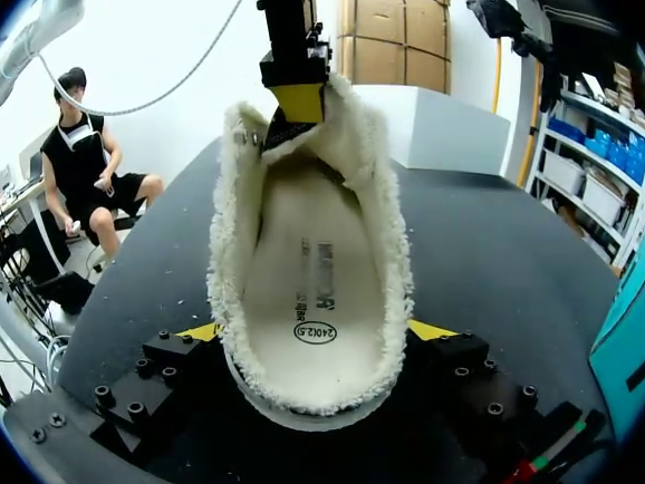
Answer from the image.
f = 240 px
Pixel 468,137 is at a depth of thirty-five centimetres.
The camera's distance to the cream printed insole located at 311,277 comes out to twelve centimetres.
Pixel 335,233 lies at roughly thirteen centimetres from the camera.
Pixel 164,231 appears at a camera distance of nineteen centimetres.
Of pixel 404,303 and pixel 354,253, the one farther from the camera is pixel 354,253.
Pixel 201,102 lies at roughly one hundred fourteen centimetres from the camera.
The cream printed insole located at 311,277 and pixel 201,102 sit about one hundred fifty-four centimetres from each other.
